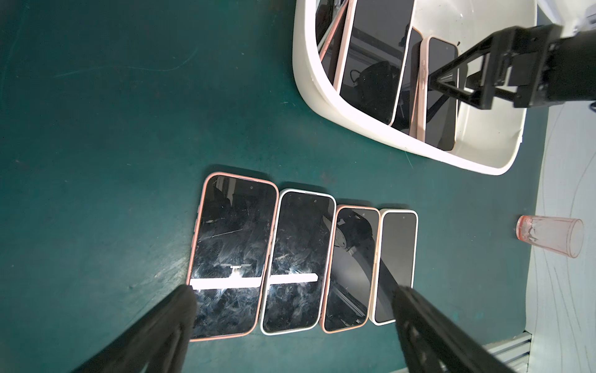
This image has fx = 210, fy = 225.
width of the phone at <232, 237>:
73mm.
